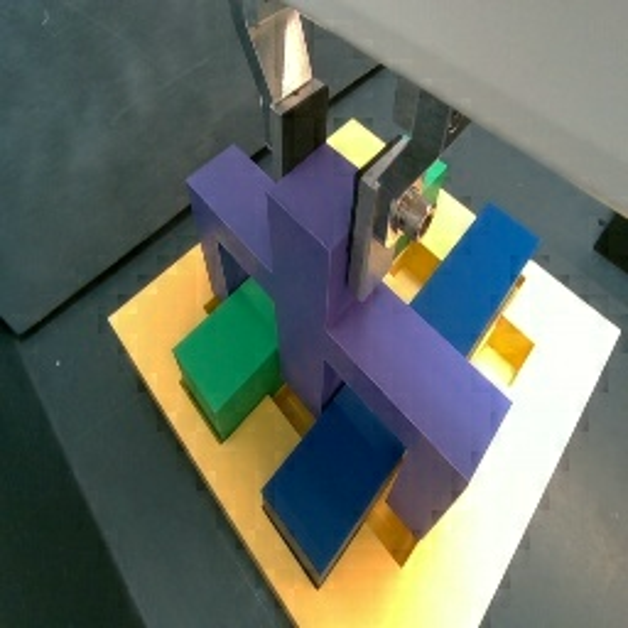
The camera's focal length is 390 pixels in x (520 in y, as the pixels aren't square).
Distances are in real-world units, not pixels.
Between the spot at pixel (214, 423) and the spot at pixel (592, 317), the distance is 9 inches.
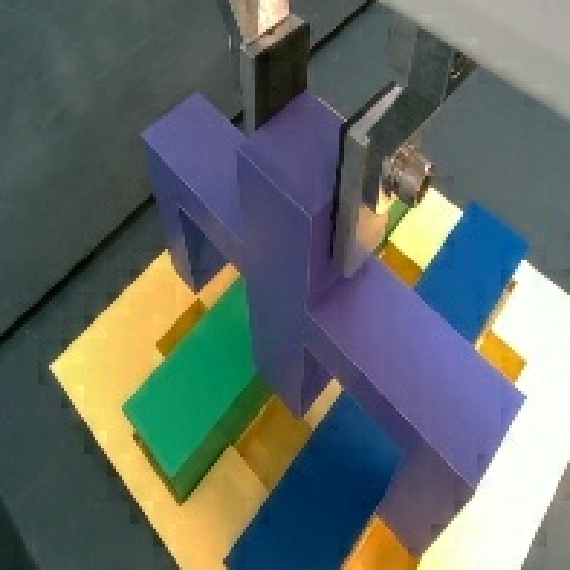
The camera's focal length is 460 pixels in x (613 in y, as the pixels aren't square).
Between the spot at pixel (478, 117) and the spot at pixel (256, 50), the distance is 14 inches.
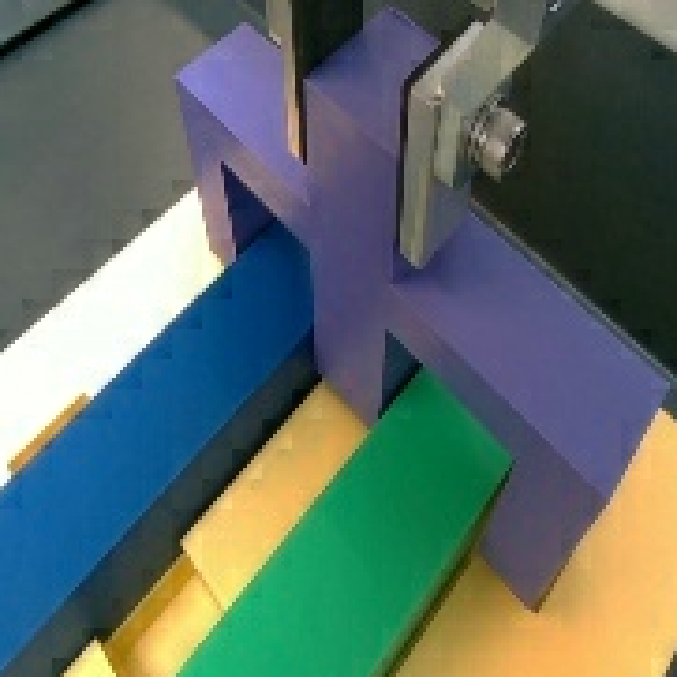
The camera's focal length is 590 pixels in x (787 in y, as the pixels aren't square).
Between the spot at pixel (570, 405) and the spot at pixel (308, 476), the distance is 4 inches.
